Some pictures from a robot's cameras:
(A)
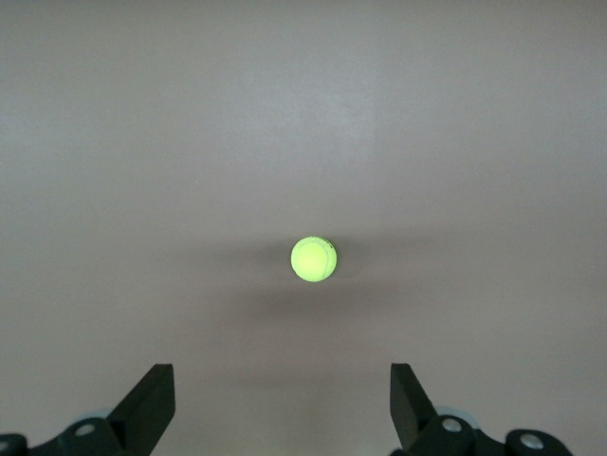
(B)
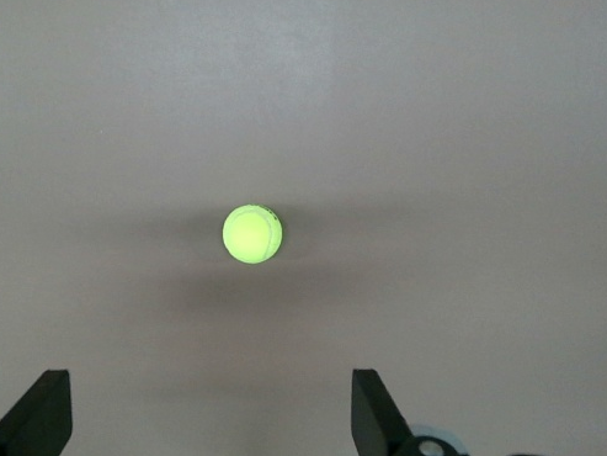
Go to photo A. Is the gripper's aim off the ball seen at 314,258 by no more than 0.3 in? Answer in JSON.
{"answer": false}
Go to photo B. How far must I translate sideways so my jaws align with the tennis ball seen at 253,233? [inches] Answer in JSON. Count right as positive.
{"right_in": 0.8}
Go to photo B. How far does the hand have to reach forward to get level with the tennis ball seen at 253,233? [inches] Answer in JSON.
{"answer_in": 12.7}
